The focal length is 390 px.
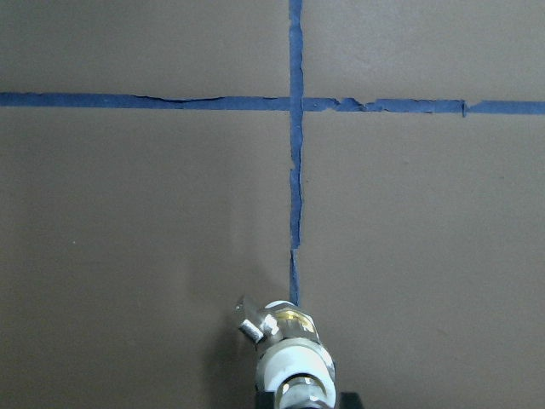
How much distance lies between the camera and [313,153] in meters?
0.29

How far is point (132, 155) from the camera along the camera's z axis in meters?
0.28

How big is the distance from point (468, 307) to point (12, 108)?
14.03 inches

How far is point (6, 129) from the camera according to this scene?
274mm

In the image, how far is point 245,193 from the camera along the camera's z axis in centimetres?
28.2

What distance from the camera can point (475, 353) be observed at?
288 mm

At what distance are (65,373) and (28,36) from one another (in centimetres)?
23.7

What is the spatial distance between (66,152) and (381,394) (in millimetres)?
282

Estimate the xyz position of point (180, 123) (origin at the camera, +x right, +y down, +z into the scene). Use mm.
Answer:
(-67, -57, 281)

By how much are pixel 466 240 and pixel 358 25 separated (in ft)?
0.58

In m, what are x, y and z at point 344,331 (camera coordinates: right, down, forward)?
(0.051, 0.092, 0.283)

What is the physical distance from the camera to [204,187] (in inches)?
11.05

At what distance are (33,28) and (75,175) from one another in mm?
108

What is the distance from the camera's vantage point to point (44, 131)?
27.5 centimetres

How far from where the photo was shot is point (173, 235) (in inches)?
10.96

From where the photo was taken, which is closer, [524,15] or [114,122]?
[114,122]

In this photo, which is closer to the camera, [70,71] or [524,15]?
[70,71]

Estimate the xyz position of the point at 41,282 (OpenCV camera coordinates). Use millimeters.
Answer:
(-161, 55, 272)

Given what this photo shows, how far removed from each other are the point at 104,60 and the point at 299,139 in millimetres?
150

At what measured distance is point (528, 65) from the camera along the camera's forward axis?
29.8 centimetres
